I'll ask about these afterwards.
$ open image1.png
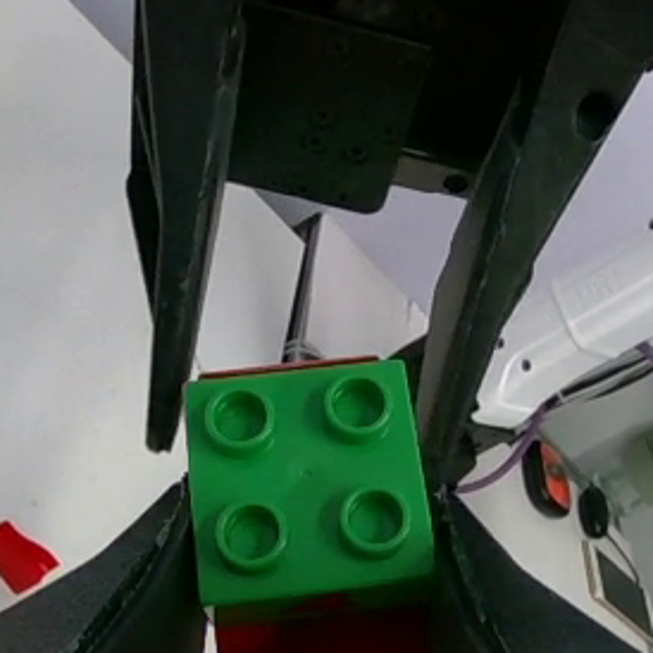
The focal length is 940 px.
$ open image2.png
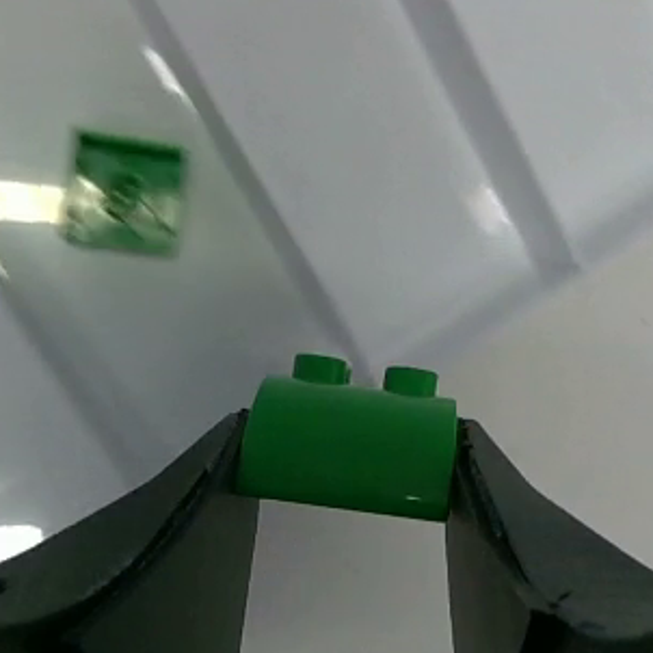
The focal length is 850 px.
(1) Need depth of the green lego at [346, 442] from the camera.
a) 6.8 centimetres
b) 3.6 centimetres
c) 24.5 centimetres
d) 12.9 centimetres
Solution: d
